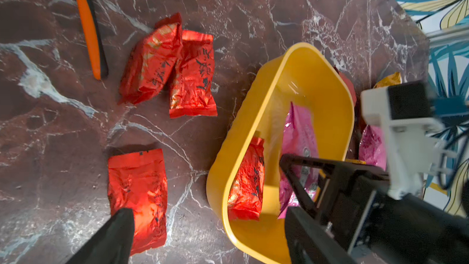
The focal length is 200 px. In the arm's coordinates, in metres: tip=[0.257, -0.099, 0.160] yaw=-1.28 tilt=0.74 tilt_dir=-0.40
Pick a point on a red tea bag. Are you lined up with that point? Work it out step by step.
Red tea bag: at (137, 195)
Spot straight below the gripper: (145, 162)
Gap right in the picture ≈ -0.010 m
Gap up in the picture ≈ -0.027 m
Picture right, in the arm's axes = (cos(yaw), sin(yaw)) = (cos(-1.28), sin(-1.28)) = (0.287, -0.958)
Picture up, in the arm's axes = (-sin(yaw), cos(yaw)) = (0.958, 0.287)
Move = gap right × picture right + gap up × picture up = -0.010 × (0.287, -0.958) + (-0.027) × (0.958, 0.287) = (-0.029, 0.002) m
New position = tip + move = (0.257, -0.099) + (-0.029, 0.002) = (0.228, -0.097) m
Length of the move = √((-0.029)² + 0.002²) = 0.029 m
Lined up (within 0.02 m)? 0.029 ≥ 0.02, so no
